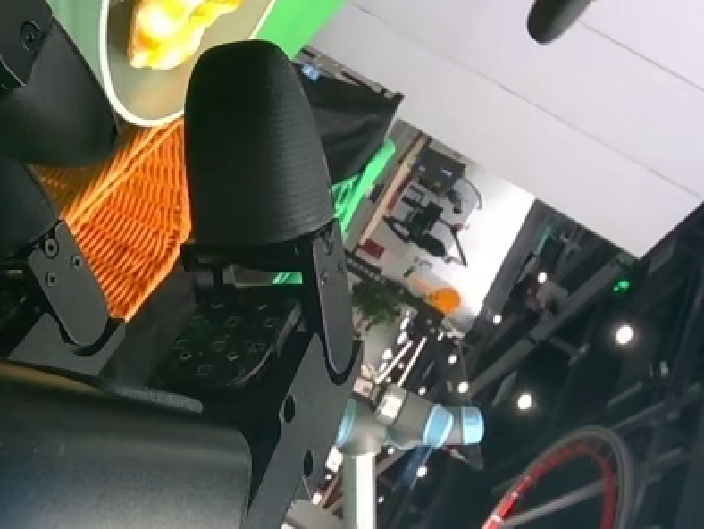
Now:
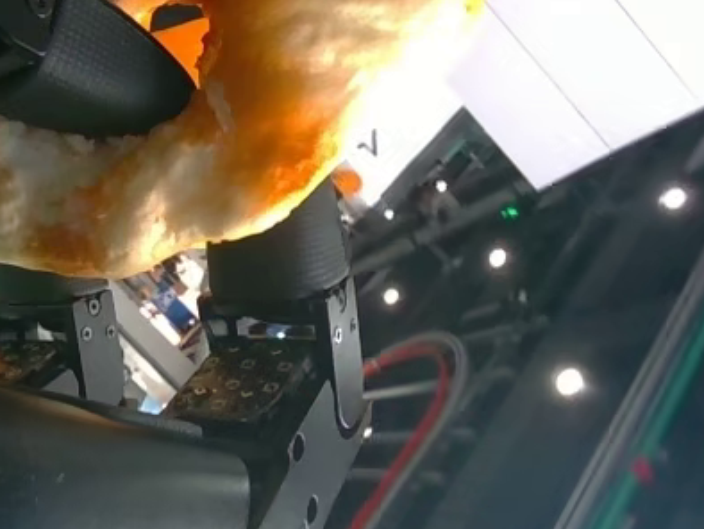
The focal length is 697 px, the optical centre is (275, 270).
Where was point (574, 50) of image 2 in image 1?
[628, 118]
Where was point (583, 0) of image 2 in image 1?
[620, 72]
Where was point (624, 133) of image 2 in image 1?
out of view
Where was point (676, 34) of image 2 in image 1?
out of view
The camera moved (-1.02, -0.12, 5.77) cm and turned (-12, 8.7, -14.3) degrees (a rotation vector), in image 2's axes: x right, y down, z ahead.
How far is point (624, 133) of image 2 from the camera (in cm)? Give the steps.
In image 1: out of view, so can't triangulate
Depth by eye: about 251.4 cm
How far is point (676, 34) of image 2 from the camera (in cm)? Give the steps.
In image 1: out of view, so can't triangulate
Depth by eye: about 221.1 cm
